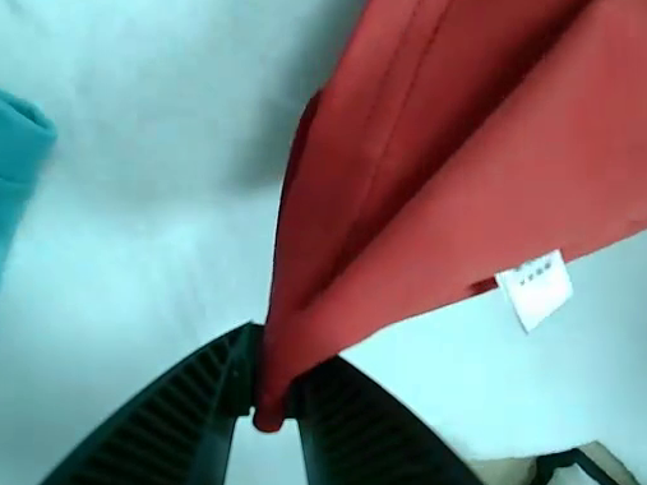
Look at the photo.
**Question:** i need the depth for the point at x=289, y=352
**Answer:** About 123 millimeters.

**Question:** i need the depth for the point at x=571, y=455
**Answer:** About 245 millimeters.

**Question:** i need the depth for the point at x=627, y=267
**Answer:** About 205 millimeters.

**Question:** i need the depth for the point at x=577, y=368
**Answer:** About 224 millimeters.

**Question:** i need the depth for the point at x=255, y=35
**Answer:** About 157 millimeters.

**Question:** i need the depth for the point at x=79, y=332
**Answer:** About 193 millimeters.

